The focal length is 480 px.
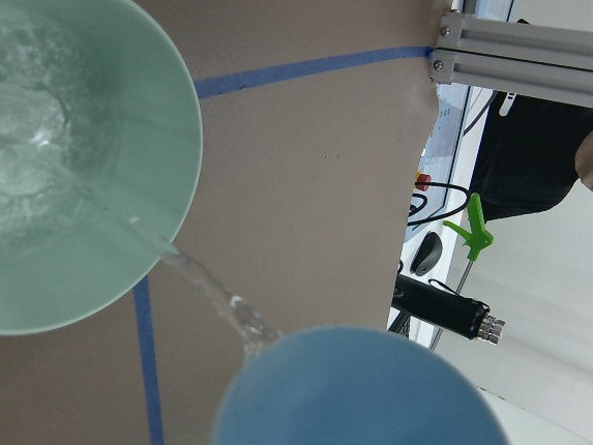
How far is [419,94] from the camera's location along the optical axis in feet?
1.672

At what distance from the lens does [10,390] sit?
22.0 centimetres

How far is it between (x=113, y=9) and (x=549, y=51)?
40.7cm

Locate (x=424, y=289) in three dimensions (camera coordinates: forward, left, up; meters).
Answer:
(0.940, -0.254, -0.132)

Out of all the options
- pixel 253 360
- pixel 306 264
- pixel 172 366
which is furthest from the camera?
pixel 306 264

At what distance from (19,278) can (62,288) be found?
16 mm

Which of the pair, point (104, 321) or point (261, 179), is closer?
point (104, 321)

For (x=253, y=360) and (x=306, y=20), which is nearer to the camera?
(x=253, y=360)

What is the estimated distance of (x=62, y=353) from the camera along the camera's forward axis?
0.238m

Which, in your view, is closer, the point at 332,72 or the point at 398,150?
the point at 332,72

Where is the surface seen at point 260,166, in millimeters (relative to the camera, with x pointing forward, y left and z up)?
(325, 25, 38)

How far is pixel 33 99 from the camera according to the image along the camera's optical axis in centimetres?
18.7

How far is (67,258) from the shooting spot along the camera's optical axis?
0.654 feet

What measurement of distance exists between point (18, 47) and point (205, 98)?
0.104 metres

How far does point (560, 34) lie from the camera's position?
42.6 cm

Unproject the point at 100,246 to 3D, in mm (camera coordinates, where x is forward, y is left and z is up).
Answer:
(205, 84, -10)

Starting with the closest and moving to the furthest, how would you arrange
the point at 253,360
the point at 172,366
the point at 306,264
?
the point at 253,360, the point at 172,366, the point at 306,264

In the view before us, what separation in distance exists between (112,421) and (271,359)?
0.163 meters

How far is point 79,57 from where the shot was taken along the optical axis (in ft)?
0.622

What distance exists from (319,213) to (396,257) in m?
0.240

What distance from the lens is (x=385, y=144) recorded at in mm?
480

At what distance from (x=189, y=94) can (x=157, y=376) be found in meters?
0.191

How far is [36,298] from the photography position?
181mm
